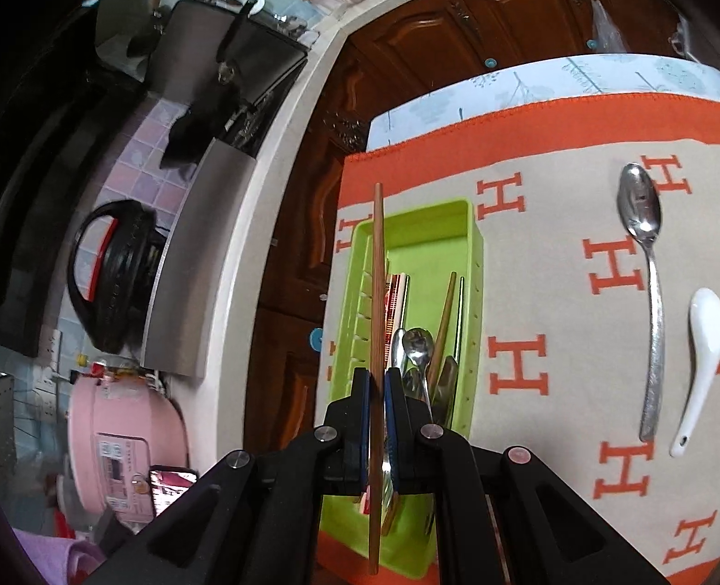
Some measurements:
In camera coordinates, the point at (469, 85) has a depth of two hundred ninety-five millimetres.
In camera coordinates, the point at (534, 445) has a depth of one hundred fifty-one millimetres.
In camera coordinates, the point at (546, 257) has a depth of one hundred eighty-five millimetres.
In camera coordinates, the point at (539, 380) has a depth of one hundred sixty-five millimetres.
